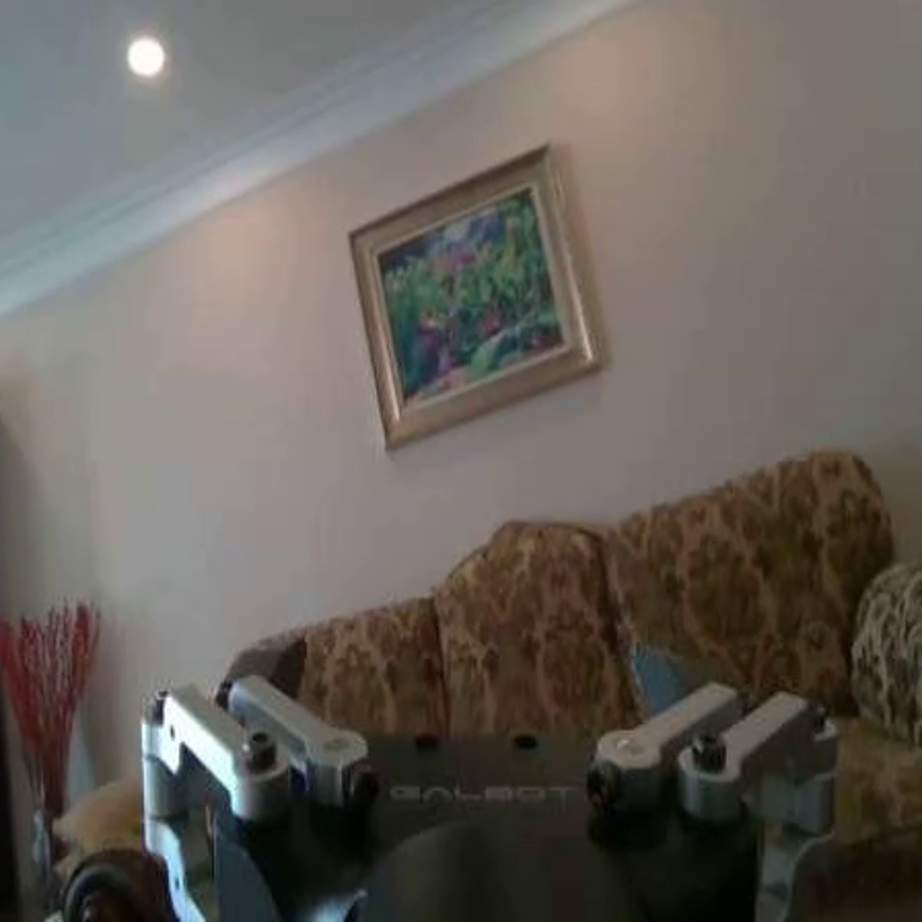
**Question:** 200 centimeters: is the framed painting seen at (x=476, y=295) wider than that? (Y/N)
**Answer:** N

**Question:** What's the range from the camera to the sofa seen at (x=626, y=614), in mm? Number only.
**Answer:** 1896

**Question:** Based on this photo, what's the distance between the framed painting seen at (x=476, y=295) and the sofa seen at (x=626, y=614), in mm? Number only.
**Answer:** 1004

